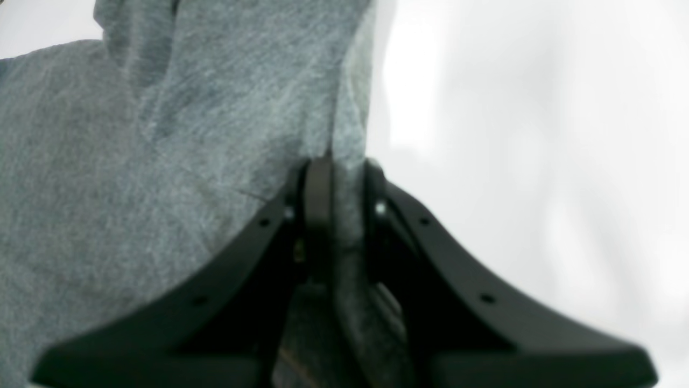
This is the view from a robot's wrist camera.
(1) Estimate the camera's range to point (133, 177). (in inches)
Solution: I'd estimate 5.4 inches.
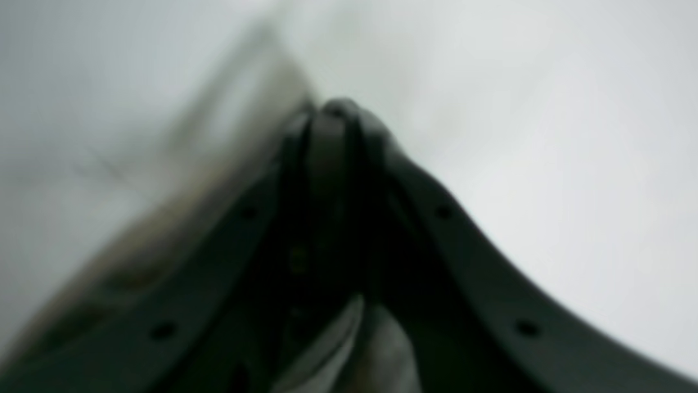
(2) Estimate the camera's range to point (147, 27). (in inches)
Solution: I'd estimate 7.6 inches.
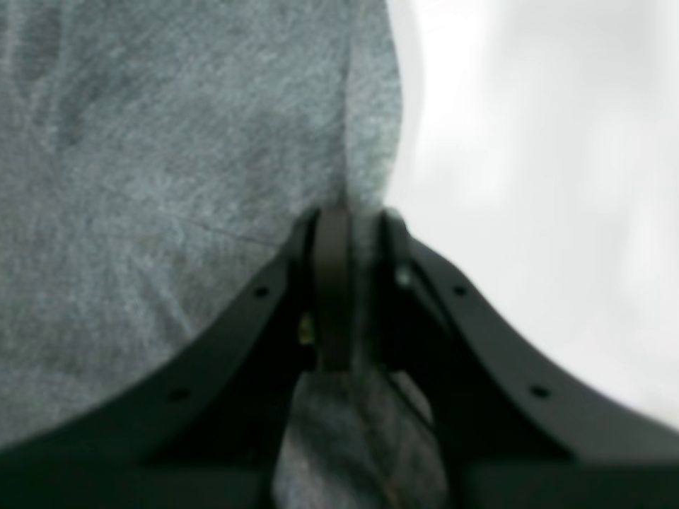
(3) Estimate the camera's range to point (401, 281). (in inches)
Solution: I'd estimate 3.4 inches.
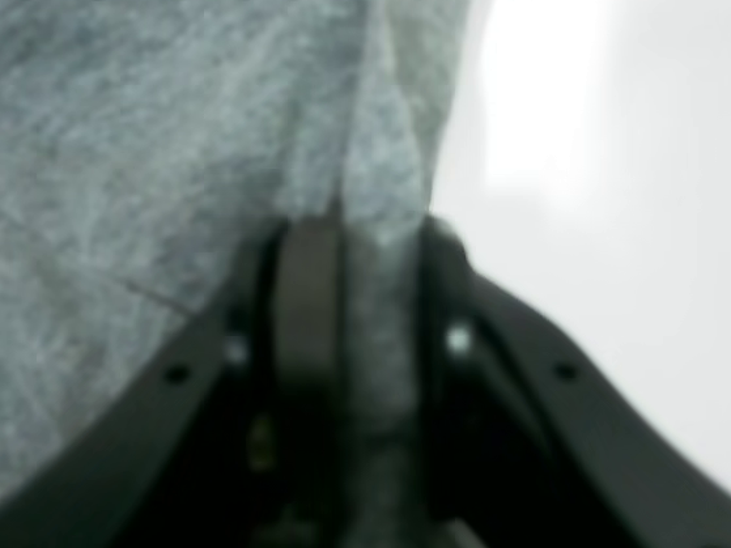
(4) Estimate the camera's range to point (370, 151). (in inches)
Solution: I'd estimate 4.3 inches.
